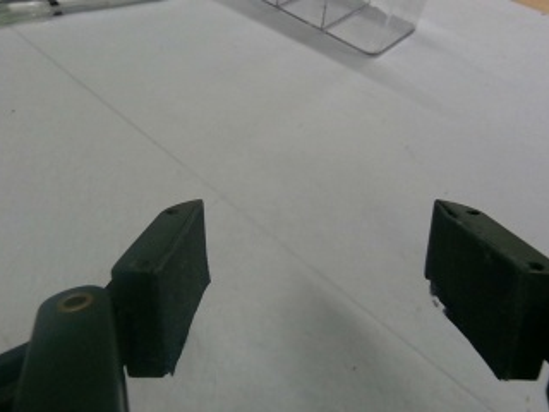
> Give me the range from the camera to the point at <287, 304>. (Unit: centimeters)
14.0
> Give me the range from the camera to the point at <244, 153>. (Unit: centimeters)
18.3
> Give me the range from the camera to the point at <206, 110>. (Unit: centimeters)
20.1
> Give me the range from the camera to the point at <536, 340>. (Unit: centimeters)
6.9
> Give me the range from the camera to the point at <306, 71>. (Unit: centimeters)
22.6
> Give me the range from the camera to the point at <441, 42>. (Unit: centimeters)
25.4
